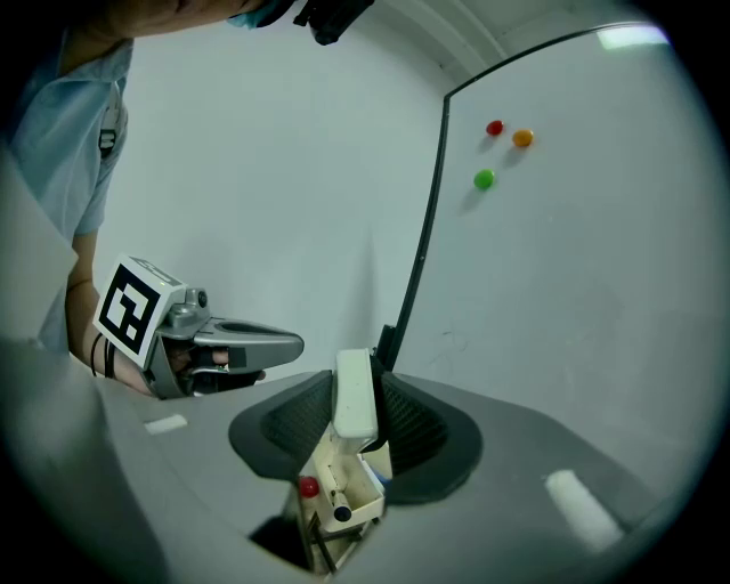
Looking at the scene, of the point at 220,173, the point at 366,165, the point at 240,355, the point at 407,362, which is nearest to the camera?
the point at 240,355

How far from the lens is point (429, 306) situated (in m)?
0.222

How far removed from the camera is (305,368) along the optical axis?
0.582 m

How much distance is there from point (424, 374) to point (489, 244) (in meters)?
0.174

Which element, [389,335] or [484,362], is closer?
[484,362]

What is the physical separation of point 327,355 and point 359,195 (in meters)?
0.632

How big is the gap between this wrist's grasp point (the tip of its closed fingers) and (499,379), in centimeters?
13.8

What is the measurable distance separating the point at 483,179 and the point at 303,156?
60.5cm

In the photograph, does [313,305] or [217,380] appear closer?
[217,380]

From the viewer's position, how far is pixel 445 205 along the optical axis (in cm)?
23.3

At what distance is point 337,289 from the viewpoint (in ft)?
2.035

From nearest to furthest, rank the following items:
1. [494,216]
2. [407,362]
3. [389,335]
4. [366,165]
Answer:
[494,216] → [407,362] → [389,335] → [366,165]

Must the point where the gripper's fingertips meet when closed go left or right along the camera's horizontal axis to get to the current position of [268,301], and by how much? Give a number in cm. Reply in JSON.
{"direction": "left", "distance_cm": 30.1}

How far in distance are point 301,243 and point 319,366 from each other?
453 mm

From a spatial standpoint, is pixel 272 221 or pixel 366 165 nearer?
pixel 272 221

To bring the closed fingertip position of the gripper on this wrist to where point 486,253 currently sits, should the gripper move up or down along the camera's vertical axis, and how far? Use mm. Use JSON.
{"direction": "up", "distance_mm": 93}

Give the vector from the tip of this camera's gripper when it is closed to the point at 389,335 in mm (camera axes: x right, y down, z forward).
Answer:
(46, 20, 157)

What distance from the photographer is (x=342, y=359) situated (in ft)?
0.371

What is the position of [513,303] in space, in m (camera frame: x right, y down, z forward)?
(0.141, 0.014, 0.133)

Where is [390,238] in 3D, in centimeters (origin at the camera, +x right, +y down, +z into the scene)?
(11.1, -21.7, 71.7)

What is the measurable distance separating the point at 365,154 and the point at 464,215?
2.130 feet

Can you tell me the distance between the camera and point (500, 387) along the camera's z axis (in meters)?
0.123

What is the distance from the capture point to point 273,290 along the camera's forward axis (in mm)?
515

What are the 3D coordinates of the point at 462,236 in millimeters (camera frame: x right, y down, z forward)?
(126, -68, 199)

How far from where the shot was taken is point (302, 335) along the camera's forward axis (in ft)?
1.881

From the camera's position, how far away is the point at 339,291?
2.051 feet

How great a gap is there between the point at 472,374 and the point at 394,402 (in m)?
0.114
